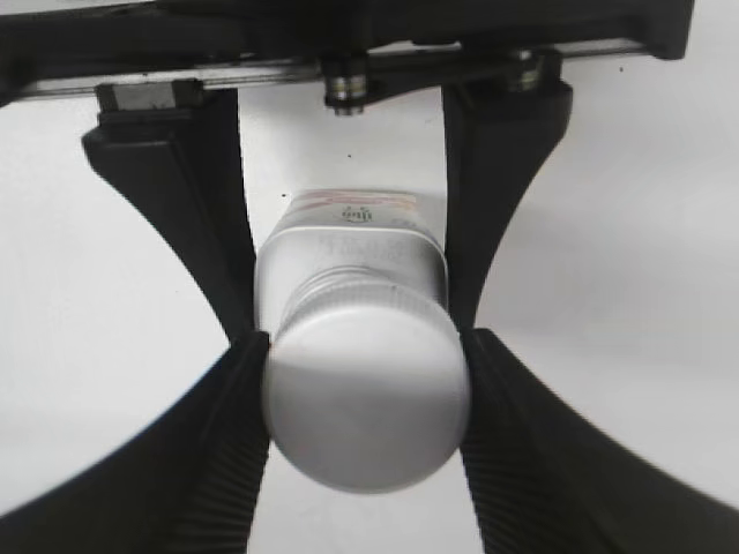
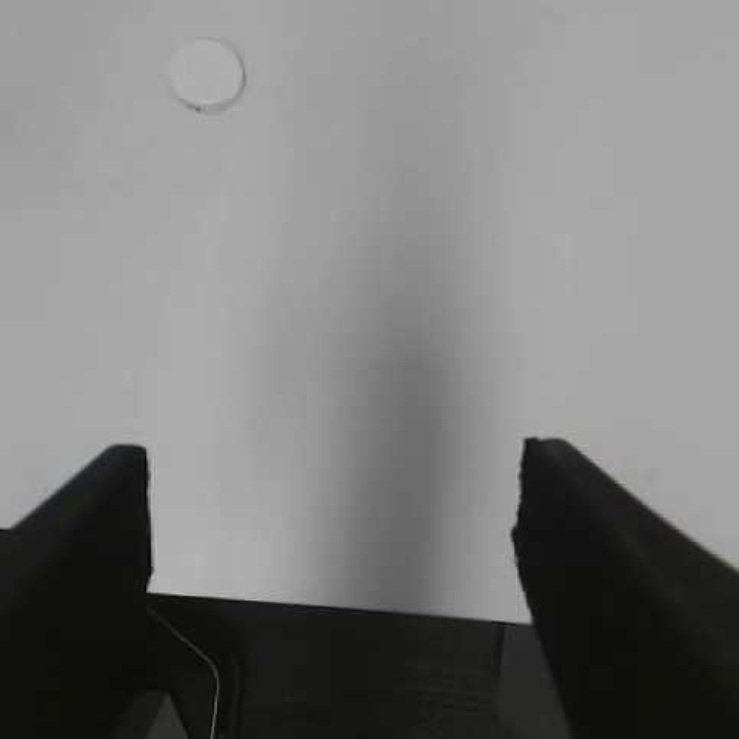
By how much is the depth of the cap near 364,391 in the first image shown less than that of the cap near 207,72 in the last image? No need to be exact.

31 cm

